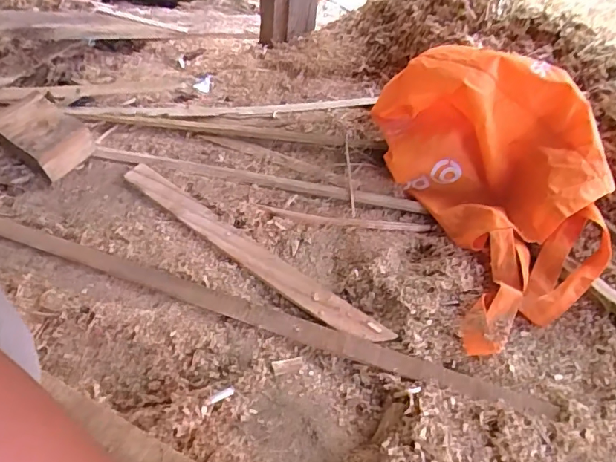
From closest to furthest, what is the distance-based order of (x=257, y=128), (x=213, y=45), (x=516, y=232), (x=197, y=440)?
1. (x=197, y=440)
2. (x=516, y=232)
3. (x=257, y=128)
4. (x=213, y=45)

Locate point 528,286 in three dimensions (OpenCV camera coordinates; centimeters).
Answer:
(27.1, 6.8, 64.0)

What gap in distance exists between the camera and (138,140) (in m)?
0.799

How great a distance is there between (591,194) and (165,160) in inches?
22.80

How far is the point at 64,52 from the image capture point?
0.956m

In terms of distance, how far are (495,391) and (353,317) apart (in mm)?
166

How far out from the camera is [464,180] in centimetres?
73.7

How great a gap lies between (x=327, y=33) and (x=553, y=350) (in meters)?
0.678

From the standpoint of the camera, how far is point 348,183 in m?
0.752

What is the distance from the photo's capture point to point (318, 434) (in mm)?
504

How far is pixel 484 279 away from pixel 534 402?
6.44 inches

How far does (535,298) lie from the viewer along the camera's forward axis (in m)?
0.615

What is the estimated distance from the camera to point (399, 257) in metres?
0.662

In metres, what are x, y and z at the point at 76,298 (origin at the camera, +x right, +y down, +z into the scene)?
(-0.255, 0.074, 0.575)

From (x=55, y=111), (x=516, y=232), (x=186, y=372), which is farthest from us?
(x=55, y=111)

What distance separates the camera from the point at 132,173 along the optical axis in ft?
2.406

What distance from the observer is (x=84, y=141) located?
2.284 ft

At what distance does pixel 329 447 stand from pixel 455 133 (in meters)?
0.456

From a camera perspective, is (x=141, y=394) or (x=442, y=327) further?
(x=442, y=327)

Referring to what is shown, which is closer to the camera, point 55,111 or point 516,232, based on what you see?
point 516,232

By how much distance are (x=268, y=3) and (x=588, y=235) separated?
0.708 meters

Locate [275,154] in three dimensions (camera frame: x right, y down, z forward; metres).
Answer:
(-0.050, -0.115, 0.791)
